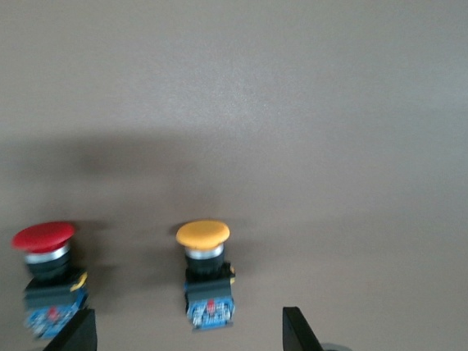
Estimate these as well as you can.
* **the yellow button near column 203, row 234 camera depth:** 23.6 cm.
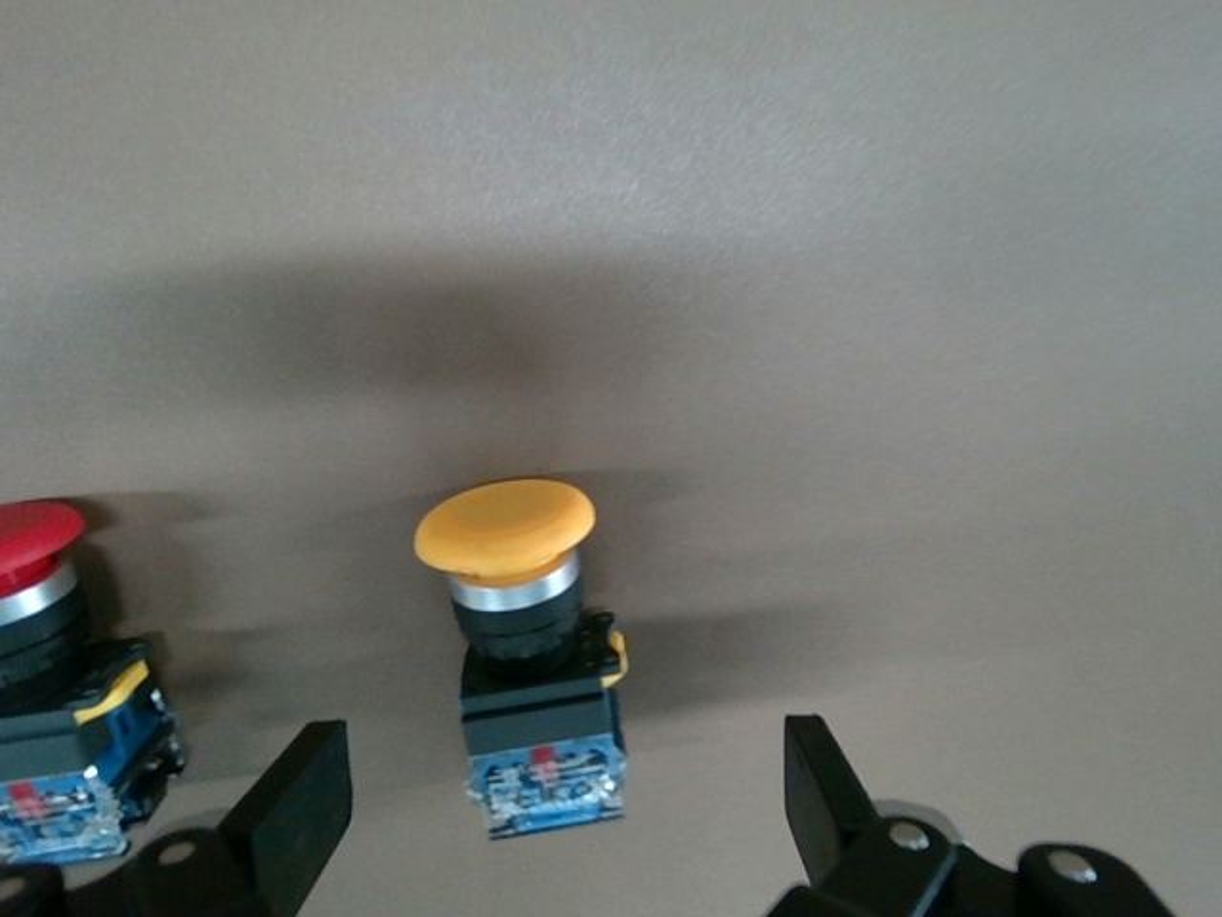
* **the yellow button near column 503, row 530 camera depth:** 16.2 cm.
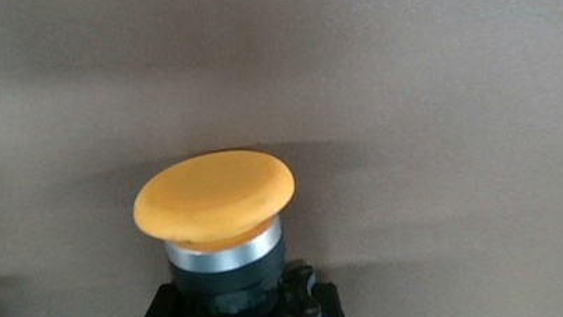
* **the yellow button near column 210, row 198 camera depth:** 13.5 cm.
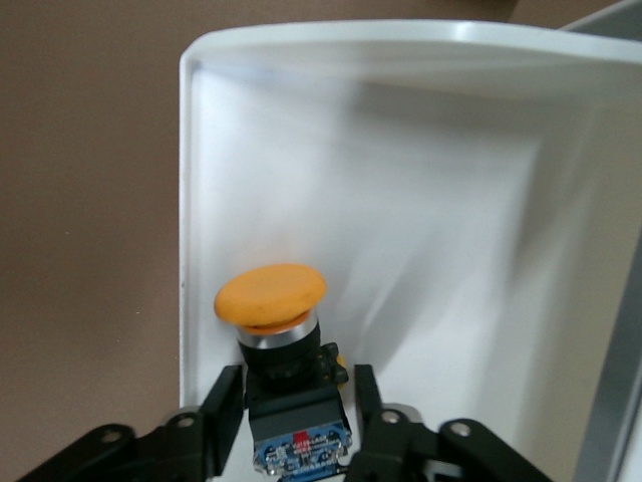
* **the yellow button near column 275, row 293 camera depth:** 13.5 cm.
